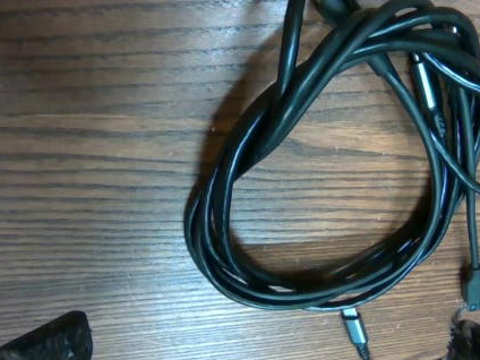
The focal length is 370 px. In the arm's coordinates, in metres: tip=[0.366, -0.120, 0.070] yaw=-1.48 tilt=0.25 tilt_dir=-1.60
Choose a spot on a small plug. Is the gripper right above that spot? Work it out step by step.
Small plug: pixel (476, 292)
Where the gripper would land: (235, 218)
Gap right in the image ≈ 0.149 m
Gap up in the image ≈ -0.078 m
Image right, in the arm's axes = (cos(yaw), sin(yaw)) = (cos(-1.48), sin(-1.48)) = (0.091, -0.996)
Image up, in the arm's axes = (-sin(yaw), cos(yaw)) = (0.996, 0.091)
Move = gap right × image right + gap up × image up = 0.149 × (0.091, -0.996) + (-0.078) × (0.996, 0.091) = (-0.064, -0.156) m
Target = tip + move = (0.366, -0.120) + (-0.064, -0.156) = (0.302, -0.276) m
Length of the move = √((-0.064)² + (-0.156)²) = 0.169 m
Lined up (within 0.02 m)? 0.169 ≥ 0.02, so no
